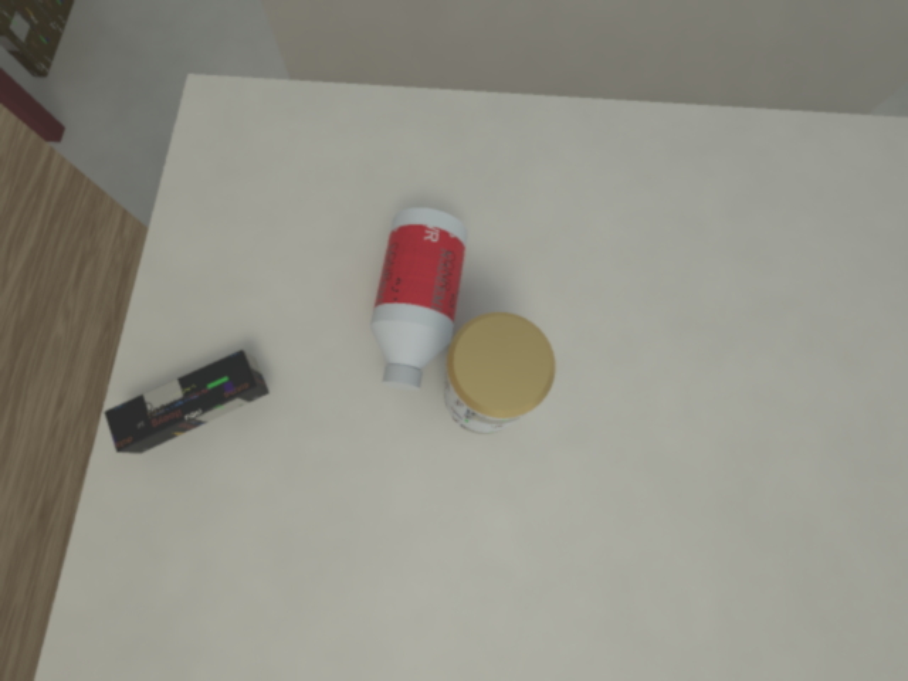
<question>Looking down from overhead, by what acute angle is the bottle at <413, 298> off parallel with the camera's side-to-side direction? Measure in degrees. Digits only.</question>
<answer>81</answer>
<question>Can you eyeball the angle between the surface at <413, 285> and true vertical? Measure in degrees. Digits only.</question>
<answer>88</answer>
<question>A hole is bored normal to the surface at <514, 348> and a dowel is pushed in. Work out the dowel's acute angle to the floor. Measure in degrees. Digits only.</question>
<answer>90</answer>
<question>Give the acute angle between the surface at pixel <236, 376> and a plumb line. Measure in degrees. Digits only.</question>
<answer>90</answer>
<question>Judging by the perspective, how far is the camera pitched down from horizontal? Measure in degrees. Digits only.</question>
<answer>74</answer>
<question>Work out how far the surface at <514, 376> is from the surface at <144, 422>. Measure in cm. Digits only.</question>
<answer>28.2</answer>
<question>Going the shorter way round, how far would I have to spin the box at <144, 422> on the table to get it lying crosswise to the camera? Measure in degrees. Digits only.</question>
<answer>27</answer>
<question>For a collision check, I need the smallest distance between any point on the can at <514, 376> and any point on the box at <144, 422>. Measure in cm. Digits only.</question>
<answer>14.6</answer>
